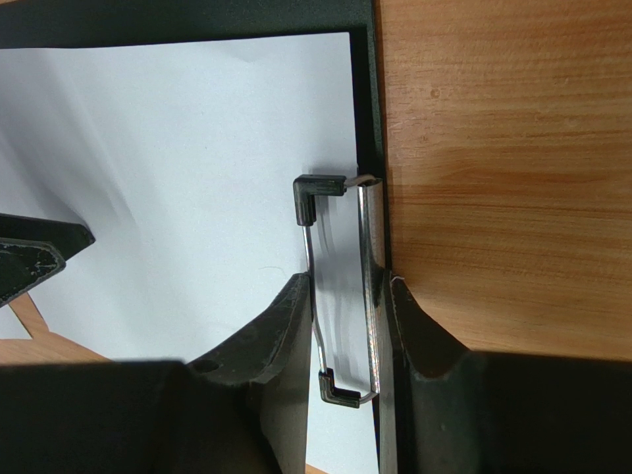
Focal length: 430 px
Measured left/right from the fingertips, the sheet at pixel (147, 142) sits 8.2 cm left.
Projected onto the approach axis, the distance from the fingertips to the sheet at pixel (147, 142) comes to 6.3 cm.
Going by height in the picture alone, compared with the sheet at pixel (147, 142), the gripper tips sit lower.
